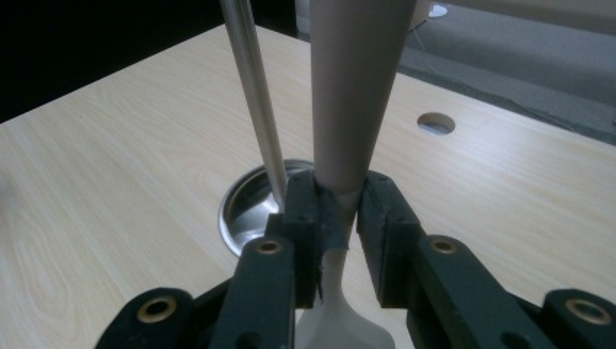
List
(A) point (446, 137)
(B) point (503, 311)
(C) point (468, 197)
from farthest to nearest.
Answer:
(A) point (446, 137), (C) point (468, 197), (B) point (503, 311)

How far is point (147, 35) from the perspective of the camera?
811mm

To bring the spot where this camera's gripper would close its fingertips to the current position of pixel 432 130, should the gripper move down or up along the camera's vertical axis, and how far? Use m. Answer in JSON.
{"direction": "up", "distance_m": 0.067}

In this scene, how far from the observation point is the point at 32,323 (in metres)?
0.287

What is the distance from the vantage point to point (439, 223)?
1.068 feet

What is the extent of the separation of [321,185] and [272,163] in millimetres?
204

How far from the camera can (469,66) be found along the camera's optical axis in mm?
1747

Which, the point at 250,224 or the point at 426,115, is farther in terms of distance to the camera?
the point at 426,115

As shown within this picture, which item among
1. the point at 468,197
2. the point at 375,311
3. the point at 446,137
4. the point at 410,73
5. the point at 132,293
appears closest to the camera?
the point at 375,311

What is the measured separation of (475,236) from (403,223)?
284 millimetres

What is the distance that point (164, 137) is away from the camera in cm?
45.2

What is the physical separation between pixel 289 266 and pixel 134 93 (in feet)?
1.905

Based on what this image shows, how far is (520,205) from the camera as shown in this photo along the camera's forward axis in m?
0.333

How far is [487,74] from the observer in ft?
5.510

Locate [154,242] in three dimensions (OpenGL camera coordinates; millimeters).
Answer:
(-163, -72, -336)

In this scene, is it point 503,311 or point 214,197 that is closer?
point 503,311

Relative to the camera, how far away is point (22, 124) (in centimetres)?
50.5

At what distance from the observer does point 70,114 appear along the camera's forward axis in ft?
1.679

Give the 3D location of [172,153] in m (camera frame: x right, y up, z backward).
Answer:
(-0.183, 0.028, -0.427)

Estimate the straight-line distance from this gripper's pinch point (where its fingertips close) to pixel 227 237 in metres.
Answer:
0.243

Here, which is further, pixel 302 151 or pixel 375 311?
pixel 302 151

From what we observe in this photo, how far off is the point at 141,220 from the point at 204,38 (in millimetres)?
462

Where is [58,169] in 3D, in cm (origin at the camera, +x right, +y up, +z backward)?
(-33.6, 0.6, -42.3)

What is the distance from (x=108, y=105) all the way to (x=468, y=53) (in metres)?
1.925

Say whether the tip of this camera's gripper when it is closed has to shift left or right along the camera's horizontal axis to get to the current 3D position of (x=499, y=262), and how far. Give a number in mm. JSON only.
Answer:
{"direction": "right", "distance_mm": 170}

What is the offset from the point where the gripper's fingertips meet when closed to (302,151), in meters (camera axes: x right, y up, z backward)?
(-0.015, 0.036, -0.300)

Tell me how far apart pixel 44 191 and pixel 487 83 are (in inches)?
72.21
